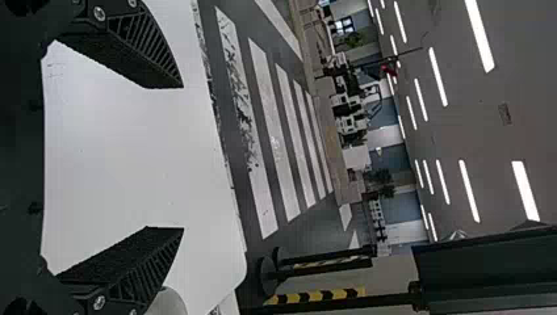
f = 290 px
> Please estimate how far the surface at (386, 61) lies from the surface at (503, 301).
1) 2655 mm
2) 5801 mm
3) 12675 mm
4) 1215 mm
2)
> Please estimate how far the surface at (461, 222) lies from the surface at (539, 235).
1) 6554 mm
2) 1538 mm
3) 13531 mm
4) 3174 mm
1)
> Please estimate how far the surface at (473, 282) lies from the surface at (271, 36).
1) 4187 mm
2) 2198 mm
1)
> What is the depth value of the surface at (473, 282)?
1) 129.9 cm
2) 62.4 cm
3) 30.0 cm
1)
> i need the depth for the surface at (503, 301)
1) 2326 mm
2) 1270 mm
2)
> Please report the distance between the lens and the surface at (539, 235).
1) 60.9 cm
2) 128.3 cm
2)
